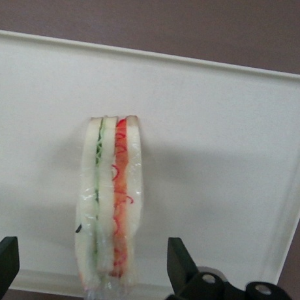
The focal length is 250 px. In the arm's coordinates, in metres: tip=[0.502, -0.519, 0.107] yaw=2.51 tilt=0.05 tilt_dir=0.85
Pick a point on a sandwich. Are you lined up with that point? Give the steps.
Sandwich: pixel (109, 209)
Where the gripper would land: (98, 215)
Offset right in the picture ≈ 0.009 m
Offset up in the picture ≈ 0.006 m
Picture right, in the arm's axes = (cos(yaw), sin(yaw)) = (cos(2.51), sin(2.51)) = (-0.807, 0.590)
Picture up, in the arm's axes = (-sin(yaw), cos(yaw)) = (-0.590, -0.807)
Move = offset right × picture right + offset up × picture up = 0.009 × (-0.807, 0.590) + 0.006 × (-0.590, -0.807) = (-0.011, 0.000) m
Goal = tip + move = (0.502, -0.519) + (-0.011, 0.000) = (0.491, -0.519) m
Distance to move = √((-0.011)² + 0.000²) = 0.011 m
Lined up (within 0.02 m)? 0.011 < 0.02, so yes
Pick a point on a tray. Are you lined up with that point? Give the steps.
Tray: pixel (1, 130)
Where the gripper would land: (98, 215)
Offset right in the picture ≈ -0.098 m
Offset up in the picture ≈ 0.063 m
Picture right, in the arm's axes = (cos(yaw), sin(yaw)) = (cos(2.51), sin(2.51)) = (-0.807, 0.590)
Picture up, in the arm's axes = (-sin(yaw), cos(yaw)) = (-0.590, -0.807)
Move = offset right × picture right + offset up × picture up = -0.098 × (-0.807, 0.590) + 0.063 × (-0.590, -0.807) = (0.042, -0.109) m
Goal = tip + move = (0.502, -0.519) + (0.042, -0.109) = (0.544, -0.628) m
Distance to move = √(0.042² + (-0.109)²) = 0.117 m
Lined up (within 0.02 m)? 0.117 ≥ 0.02, so no
